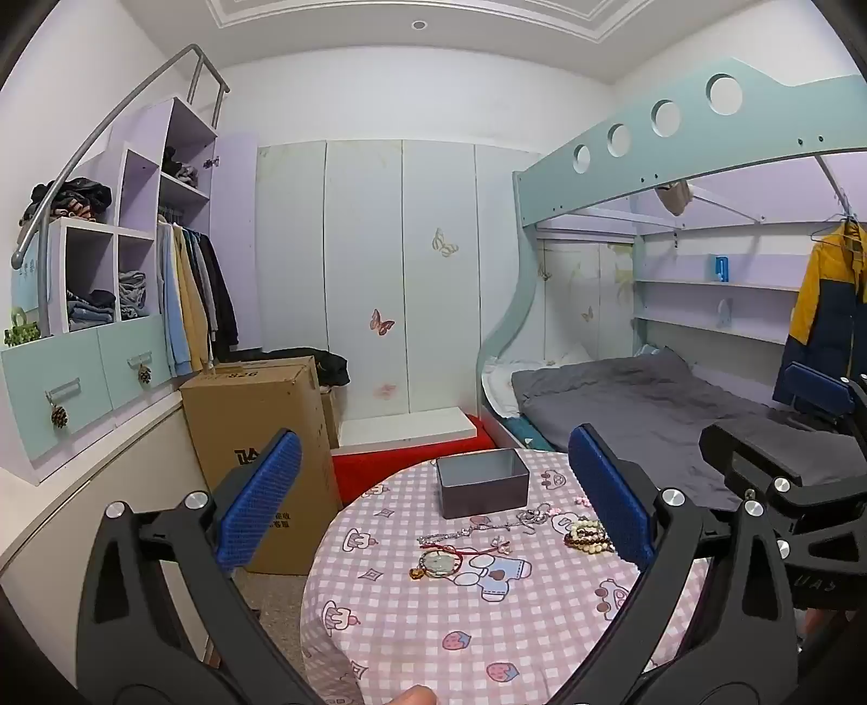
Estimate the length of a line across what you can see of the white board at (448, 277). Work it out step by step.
Real size ≈ 39.0 cm
Edge pixels: (403, 278), (478, 277)
Size in pixels = √((478 − 403)² + (278 − 277)²) = 75 px
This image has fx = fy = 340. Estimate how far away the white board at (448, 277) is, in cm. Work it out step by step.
Distance from the camera = focal length × real size / size in pixels = 340 × 39.0 / 75 = 176.8 cm
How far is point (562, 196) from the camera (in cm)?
127.8
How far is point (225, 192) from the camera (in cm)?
131.3
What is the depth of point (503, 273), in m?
1.761
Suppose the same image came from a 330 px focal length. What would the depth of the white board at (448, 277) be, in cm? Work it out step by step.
Distance from the camera = focal length × real size / size in pixels = 330 × 39.0 / 75 = 171.6 cm
